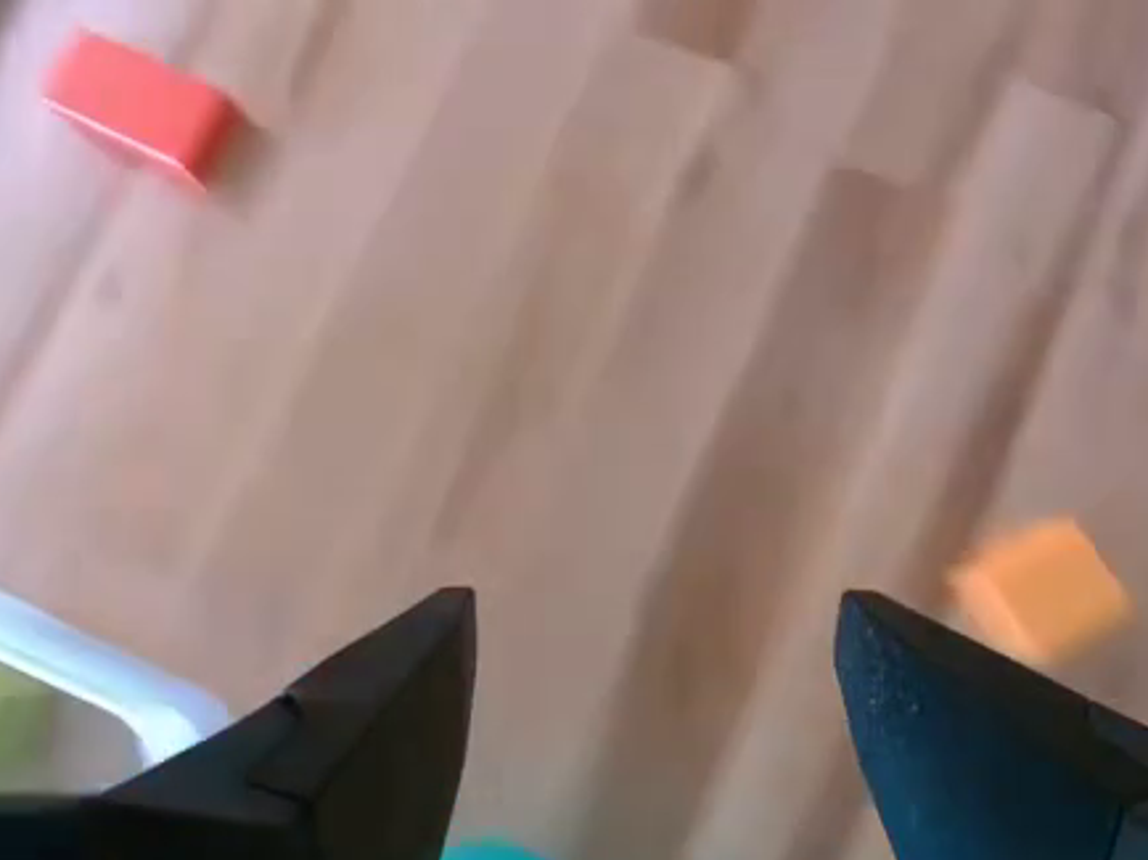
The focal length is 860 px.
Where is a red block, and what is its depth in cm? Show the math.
Location: (120, 93)
Opposite edges: (57, 63), (220, 145)
Size in pixels = √((220 - 57)² + (145 - 63)²) = 182 px
Physical size ≈ 6.5 cm
Depth = focal length · physical size / size in pixels = 860 · 6.5 / 182 = 30.7 cm
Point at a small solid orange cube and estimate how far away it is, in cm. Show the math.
Location: (1043, 596)
Opposite edges: (1002, 538), (1078, 652)
Size in pixels = √((1078 - 1002)² + (652 - 538)²) = 137 px
Physical size ≈ 3.6 cm
Depth = focal length · physical size / size in pixels = 860 · 3.6 / 137 = 22.6 cm
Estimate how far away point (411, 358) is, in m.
0.286
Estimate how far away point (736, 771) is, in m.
0.262
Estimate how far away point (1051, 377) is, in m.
0.272
